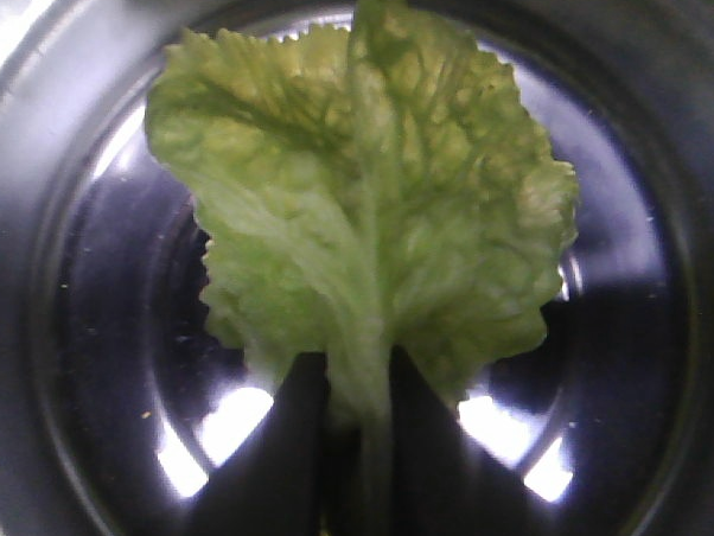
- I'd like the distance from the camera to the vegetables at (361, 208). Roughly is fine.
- 10 centimetres
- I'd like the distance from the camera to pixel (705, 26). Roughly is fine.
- 12 centimetres
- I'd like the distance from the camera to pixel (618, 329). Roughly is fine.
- 15 centimetres
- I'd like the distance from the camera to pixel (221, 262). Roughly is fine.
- 11 centimetres
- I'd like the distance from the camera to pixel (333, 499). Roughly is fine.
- 10 centimetres
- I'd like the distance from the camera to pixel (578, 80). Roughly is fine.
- 14 centimetres
